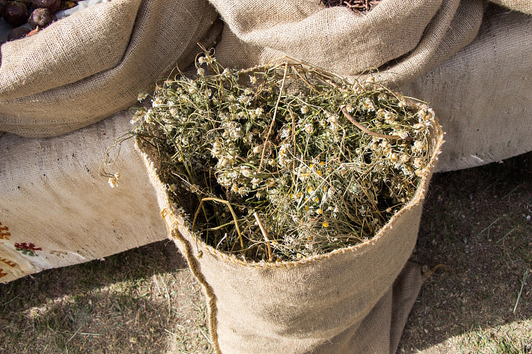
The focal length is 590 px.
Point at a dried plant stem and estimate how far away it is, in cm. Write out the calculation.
Pixel: (274, 117)
Endpoints: (258, 173), (287, 62)
Size in pixels = √((287 - 258)² + (173 - 62)²) = 115 px
Real size ≈ 17.2 cm
Distance from the camera = focal length · real size / size in pixels = 590 · 17.2 / 115 = 88.2 cm
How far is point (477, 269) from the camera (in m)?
1.255
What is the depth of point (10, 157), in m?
1.082
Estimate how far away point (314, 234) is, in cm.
85.9
